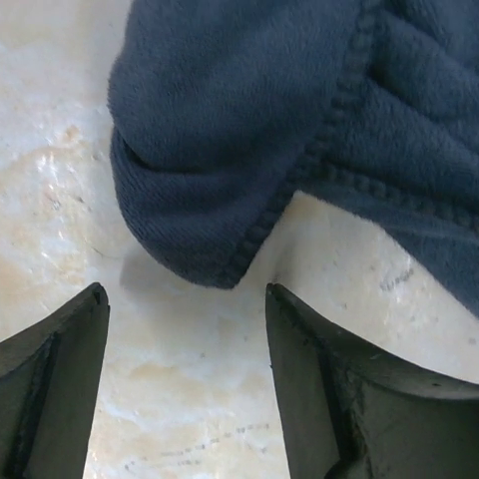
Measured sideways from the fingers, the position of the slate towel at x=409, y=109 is 2 inches right.
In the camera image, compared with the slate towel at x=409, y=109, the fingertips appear lower.
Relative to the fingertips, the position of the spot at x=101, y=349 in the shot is lower.
